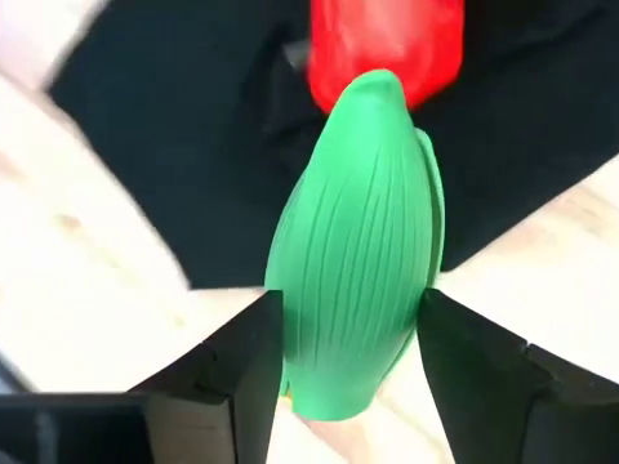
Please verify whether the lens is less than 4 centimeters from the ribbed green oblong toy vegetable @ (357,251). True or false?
False

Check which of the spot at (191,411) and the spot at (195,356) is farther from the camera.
The spot at (195,356)

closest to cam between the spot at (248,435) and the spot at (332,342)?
The spot at (248,435)

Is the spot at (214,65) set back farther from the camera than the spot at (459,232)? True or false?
True

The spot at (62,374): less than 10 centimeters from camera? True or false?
False

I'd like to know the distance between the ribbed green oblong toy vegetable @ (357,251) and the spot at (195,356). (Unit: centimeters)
Roughly 4.2 centimeters

